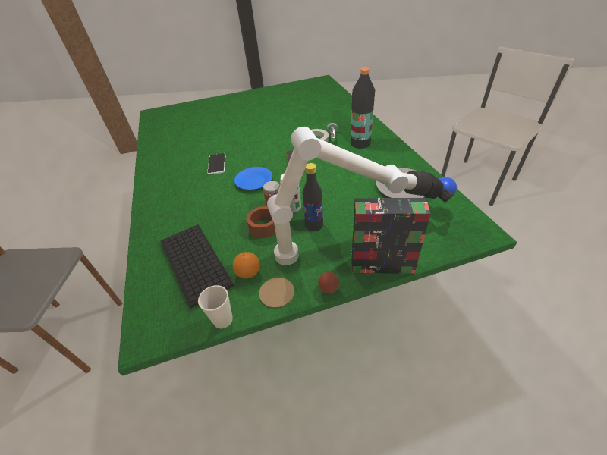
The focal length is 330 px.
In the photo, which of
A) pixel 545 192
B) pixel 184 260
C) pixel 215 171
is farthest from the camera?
pixel 545 192

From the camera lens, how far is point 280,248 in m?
0.95

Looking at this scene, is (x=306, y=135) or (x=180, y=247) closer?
(x=306, y=135)

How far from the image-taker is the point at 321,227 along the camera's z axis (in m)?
1.08

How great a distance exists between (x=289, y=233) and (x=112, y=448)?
1274mm

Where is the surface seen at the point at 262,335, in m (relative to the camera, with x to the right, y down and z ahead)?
(-0.214, 0.559, 1.709)

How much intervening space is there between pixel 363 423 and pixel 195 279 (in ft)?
3.23

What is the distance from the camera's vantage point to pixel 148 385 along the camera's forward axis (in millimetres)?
1563

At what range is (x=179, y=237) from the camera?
1072 mm

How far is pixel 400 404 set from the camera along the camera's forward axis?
4.701 ft

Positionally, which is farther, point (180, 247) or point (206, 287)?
point (180, 247)

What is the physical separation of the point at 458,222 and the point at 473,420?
0.90 metres

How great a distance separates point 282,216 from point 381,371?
1064 millimetres

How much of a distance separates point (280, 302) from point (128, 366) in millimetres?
390

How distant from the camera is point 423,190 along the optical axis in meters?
0.93

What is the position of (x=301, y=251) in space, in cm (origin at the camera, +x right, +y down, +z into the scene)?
(-0.6, 7.4, 101.7)

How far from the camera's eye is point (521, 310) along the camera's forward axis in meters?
1.71

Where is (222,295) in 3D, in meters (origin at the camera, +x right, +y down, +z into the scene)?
(-0.204, 0.171, 0.833)

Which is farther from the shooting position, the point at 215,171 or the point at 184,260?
the point at 215,171

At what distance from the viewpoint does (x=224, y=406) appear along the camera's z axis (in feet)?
4.84

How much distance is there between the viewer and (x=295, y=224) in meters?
1.11

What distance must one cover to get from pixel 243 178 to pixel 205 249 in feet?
1.27

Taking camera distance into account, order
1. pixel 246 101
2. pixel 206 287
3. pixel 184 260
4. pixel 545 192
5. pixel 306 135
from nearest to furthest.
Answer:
pixel 306 135 → pixel 206 287 → pixel 184 260 → pixel 246 101 → pixel 545 192
